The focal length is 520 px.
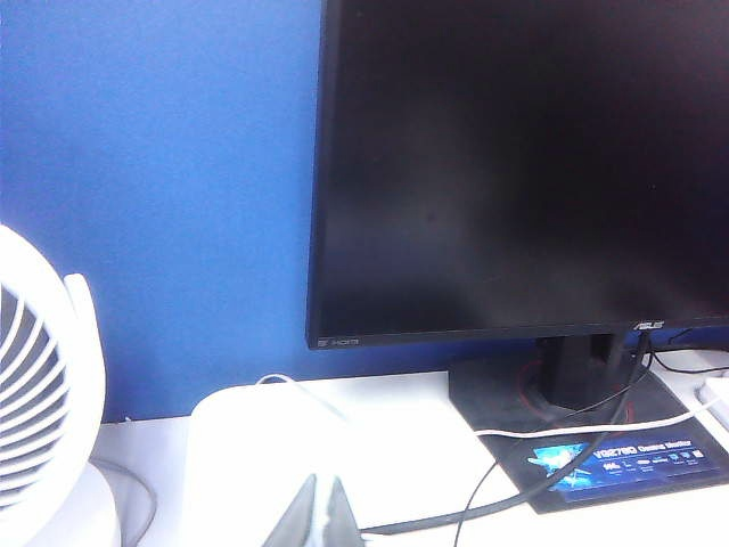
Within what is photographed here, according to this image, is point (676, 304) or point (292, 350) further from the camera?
point (292, 350)

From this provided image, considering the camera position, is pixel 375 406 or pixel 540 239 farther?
pixel 375 406

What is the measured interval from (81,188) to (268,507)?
0.312 metres

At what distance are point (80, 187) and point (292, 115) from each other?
0.191 metres

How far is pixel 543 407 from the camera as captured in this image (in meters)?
0.554

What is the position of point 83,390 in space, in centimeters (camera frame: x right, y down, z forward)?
(-16.6, 6.6, 29.7)

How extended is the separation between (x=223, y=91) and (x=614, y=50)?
0.977 ft

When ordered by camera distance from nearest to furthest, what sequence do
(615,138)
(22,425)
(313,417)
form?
(22,425) → (615,138) → (313,417)

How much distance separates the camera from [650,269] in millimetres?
438

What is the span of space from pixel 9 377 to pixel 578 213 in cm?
38.2

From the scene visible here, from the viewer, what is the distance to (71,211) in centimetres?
45.4

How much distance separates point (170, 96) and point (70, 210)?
135 mm

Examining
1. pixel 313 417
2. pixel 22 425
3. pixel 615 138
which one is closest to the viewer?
pixel 22 425

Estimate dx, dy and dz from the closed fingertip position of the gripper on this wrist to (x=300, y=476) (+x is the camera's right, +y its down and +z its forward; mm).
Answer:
(-56, 139, 360)

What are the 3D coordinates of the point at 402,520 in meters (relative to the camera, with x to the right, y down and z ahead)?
(0.023, 0.201, 0.427)

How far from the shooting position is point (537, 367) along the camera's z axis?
0.615 m

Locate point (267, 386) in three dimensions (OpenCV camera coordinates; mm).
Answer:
(-115, 121, 557)

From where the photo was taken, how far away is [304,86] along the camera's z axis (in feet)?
1.455

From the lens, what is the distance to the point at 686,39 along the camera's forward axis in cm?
35.1

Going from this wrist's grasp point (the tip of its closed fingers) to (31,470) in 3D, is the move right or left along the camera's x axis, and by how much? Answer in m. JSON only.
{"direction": "left", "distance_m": 0.185}

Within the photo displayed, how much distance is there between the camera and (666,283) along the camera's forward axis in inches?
17.77

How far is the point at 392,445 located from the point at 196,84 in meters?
0.367

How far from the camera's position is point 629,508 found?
18.18 inches

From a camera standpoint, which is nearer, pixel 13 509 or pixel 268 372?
pixel 13 509

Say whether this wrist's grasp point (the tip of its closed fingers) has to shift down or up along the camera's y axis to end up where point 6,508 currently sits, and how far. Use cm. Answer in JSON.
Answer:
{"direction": "down", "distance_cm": 9.2}

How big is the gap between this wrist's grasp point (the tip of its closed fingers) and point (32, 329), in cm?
25.3

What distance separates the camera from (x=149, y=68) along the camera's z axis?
1.359ft
